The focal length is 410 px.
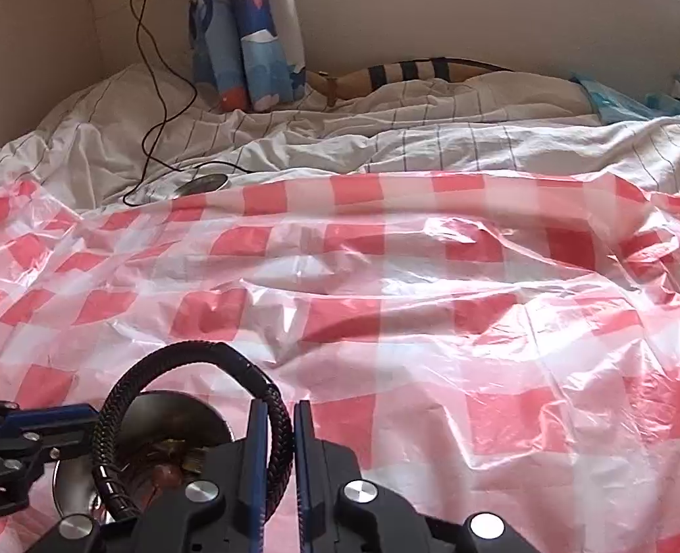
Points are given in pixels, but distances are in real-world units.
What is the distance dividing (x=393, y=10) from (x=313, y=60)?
0.235m

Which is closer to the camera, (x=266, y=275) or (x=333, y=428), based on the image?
(x=333, y=428)

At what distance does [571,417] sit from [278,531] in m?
0.171

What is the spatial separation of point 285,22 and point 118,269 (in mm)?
669

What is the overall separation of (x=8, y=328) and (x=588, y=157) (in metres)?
0.764

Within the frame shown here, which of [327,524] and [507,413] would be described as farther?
[507,413]

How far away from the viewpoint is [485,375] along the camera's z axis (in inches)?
9.47

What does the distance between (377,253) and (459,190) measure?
0.124 metres

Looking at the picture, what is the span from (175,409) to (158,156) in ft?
2.085

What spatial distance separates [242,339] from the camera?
0.993ft

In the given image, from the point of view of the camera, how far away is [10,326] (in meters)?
0.310

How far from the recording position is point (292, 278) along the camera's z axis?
1.150ft

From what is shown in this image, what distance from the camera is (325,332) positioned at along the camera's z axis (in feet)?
0.979

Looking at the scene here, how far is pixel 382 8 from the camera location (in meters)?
0.807

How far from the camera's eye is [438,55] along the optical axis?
0.849 m

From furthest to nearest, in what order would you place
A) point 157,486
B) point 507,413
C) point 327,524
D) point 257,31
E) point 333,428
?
1. point 257,31
2. point 333,428
3. point 507,413
4. point 157,486
5. point 327,524

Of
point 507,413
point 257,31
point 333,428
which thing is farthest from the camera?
point 257,31

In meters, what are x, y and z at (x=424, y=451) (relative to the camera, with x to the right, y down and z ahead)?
(0.046, 0.088, 0.192)

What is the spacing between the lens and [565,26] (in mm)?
741

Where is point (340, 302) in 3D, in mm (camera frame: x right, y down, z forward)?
(0, 20, 324)

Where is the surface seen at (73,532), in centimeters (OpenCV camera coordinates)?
(-4.8, 4.7, 5.2)

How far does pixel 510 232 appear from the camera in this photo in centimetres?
38.1
